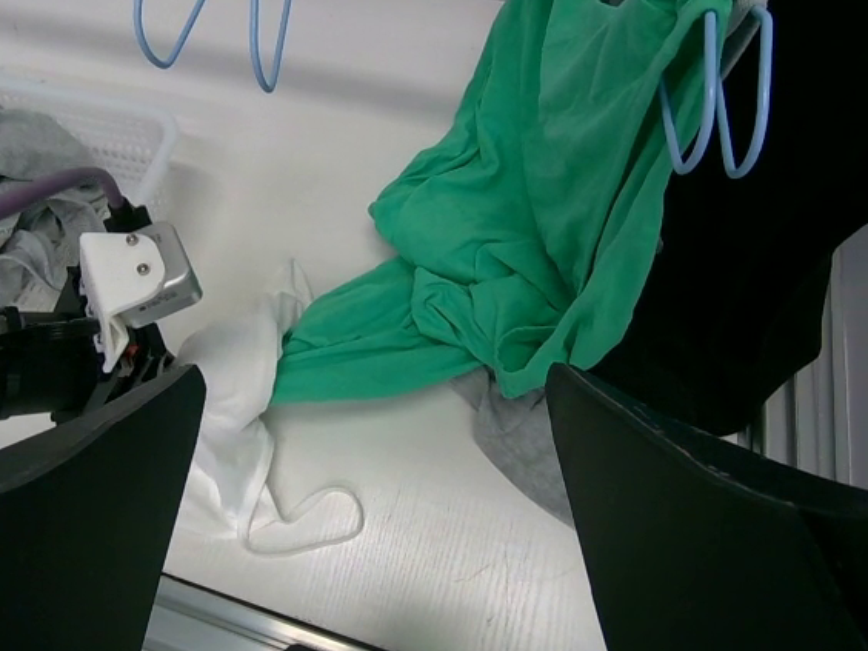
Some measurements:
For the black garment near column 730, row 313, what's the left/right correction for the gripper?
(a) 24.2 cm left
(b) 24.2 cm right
b
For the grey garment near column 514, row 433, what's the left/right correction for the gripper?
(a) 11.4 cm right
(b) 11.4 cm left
a
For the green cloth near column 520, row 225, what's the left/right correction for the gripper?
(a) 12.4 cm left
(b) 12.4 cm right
b
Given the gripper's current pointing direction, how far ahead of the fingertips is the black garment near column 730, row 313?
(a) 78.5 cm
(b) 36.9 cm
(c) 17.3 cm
c
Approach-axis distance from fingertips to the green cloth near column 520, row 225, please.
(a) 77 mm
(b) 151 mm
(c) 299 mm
c
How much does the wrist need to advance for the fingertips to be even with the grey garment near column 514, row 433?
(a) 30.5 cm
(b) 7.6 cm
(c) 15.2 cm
c
